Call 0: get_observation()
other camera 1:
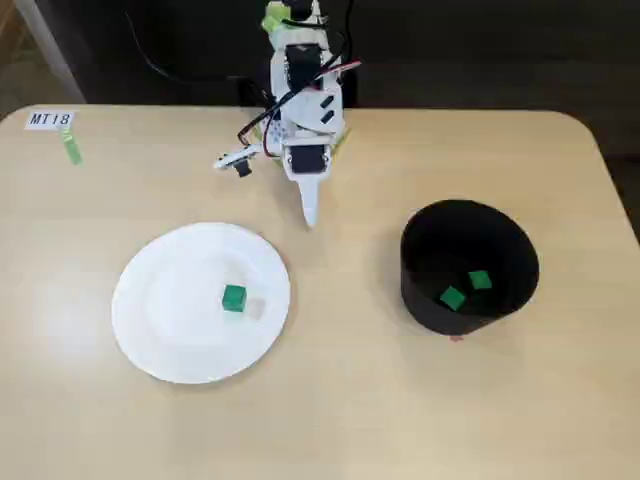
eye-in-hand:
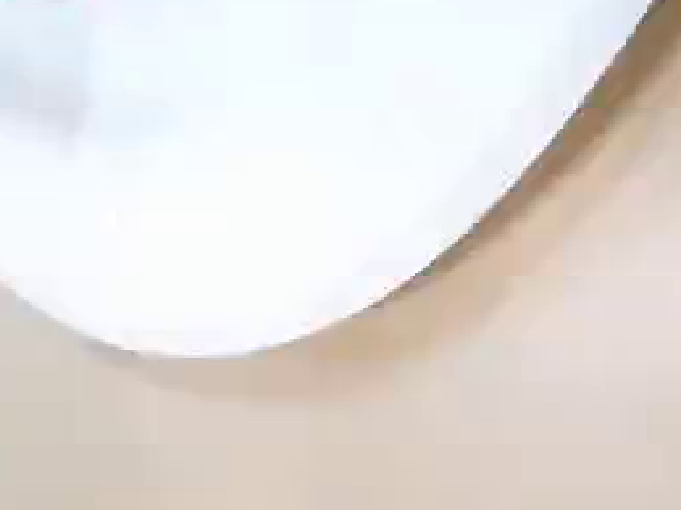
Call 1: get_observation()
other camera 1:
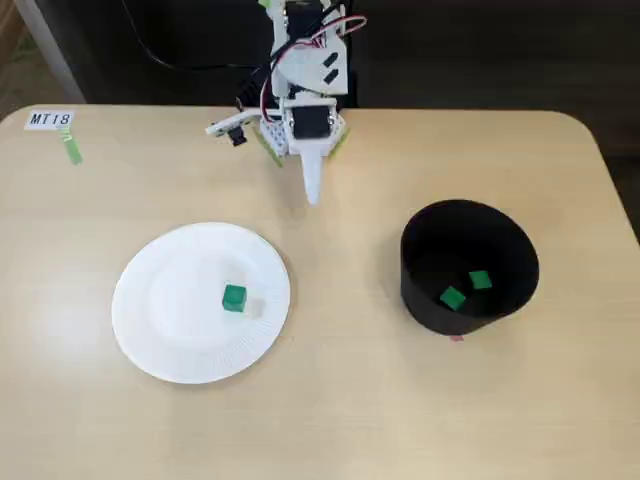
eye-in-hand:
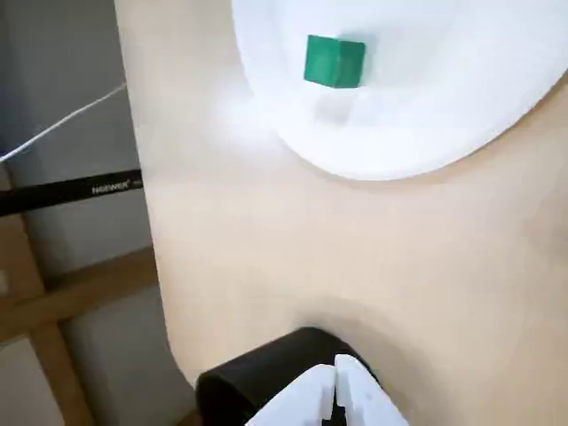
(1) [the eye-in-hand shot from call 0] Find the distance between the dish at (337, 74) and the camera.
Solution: Approx. 116 mm
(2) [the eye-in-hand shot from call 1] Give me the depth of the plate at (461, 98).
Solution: Approx. 133 mm
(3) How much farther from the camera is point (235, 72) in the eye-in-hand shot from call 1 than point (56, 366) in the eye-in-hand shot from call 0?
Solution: 52 mm
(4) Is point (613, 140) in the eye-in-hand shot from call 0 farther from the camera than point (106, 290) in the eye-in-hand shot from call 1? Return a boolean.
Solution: False
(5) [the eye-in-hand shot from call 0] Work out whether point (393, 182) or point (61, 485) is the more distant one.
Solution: Point (61, 485)
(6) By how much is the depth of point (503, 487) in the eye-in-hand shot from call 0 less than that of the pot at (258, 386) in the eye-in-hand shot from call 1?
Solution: 66 mm
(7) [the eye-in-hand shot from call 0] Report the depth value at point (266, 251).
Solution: Approx. 121 mm
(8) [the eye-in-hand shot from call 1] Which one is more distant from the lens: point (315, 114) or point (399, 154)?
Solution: Point (315, 114)
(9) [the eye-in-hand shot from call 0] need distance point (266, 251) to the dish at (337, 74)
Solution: Approx. 23 mm
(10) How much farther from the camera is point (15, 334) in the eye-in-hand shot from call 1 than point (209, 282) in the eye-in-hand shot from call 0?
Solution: 594 mm
